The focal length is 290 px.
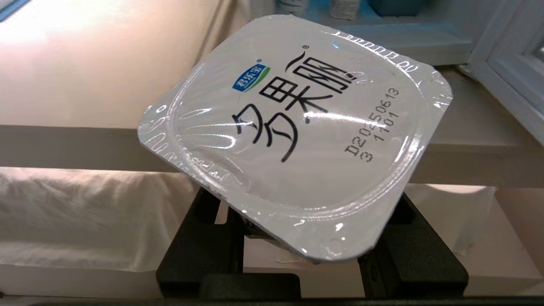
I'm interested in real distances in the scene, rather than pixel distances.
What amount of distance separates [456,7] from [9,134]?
68.7 centimetres

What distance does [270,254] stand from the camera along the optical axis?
30.58 inches

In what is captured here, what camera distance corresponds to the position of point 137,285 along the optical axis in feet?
2.774

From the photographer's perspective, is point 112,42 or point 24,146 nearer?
point 24,146

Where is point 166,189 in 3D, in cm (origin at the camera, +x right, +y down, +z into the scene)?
(-25.0, 8.6, 68.1)

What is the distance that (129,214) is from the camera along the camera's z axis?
71.0 cm

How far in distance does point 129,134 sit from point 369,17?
0.426 meters

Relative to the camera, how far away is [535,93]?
0.351m

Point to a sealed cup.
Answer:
[295, 134]

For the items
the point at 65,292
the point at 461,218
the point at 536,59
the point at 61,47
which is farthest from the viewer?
the point at 65,292

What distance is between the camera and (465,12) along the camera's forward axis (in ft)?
1.471

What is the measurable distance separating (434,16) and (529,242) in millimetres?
708

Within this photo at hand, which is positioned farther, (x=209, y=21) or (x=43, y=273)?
(x=43, y=273)

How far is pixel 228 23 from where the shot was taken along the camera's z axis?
56.3cm

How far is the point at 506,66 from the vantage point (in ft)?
1.293

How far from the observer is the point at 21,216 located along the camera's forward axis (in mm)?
748

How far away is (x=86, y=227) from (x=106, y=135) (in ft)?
1.604

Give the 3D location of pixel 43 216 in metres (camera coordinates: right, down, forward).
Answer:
(-0.591, 0.164, 0.740)
